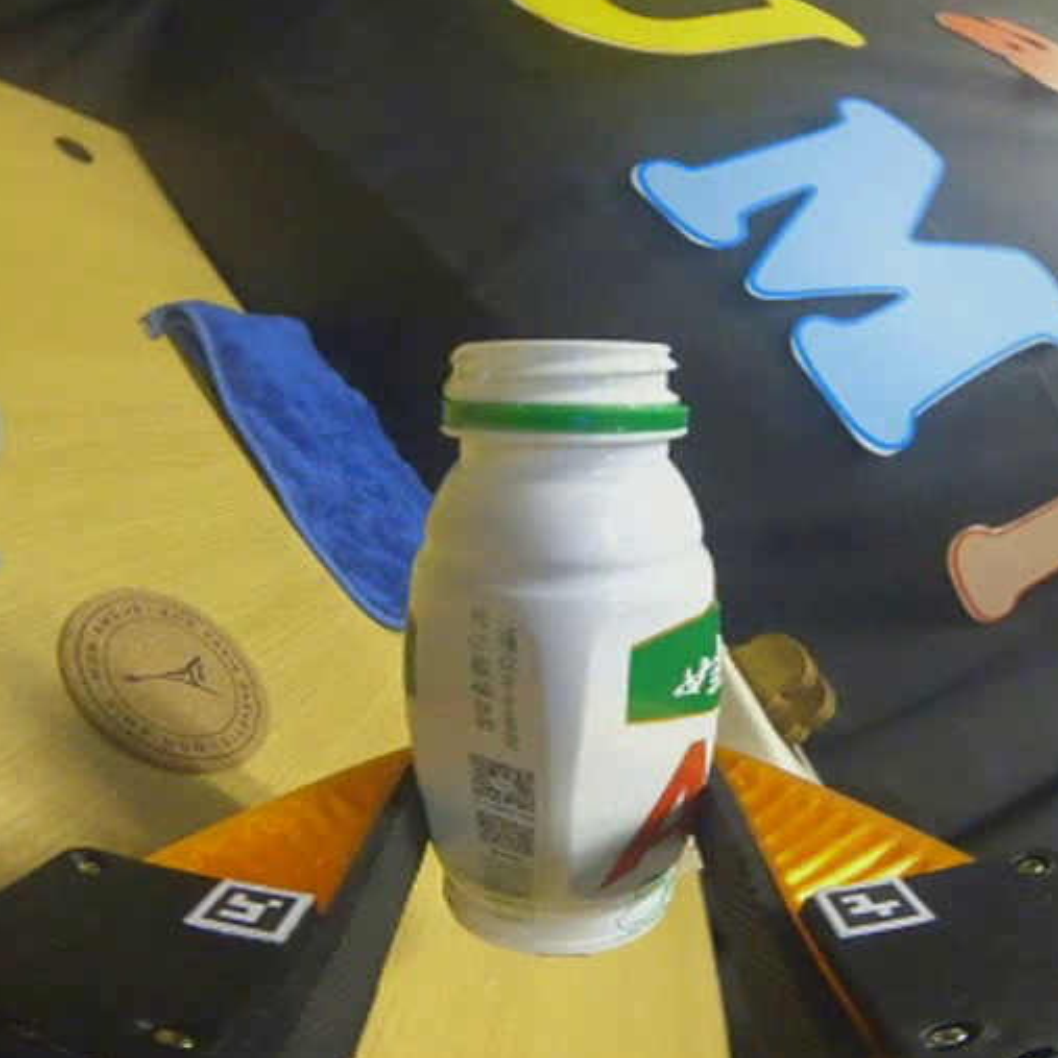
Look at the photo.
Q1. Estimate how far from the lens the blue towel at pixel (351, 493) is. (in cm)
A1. About 35.2 cm.

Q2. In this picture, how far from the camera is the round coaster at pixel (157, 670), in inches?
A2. About 6.9 in.

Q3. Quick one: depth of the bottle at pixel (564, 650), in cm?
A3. About 9.4 cm.

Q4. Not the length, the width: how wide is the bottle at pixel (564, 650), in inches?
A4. About 2.0 in.

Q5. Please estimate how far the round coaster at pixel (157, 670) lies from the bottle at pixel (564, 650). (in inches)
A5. About 6.0 in.

